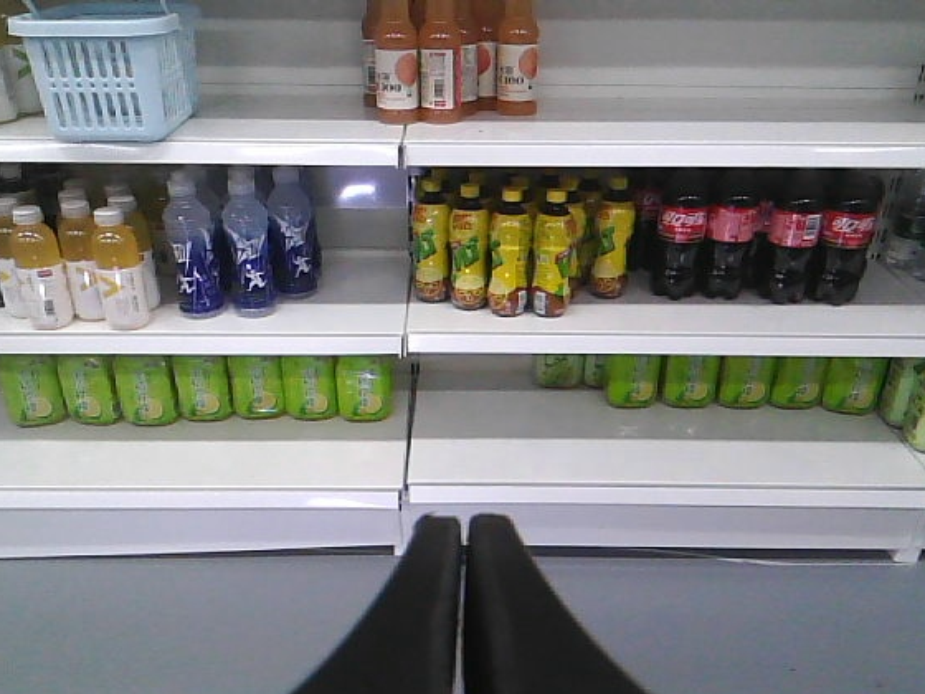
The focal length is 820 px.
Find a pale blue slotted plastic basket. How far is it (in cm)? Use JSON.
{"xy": [114, 65], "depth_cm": 104.6}
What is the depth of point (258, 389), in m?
1.492
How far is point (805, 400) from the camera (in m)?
1.551
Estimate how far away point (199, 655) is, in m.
1.233
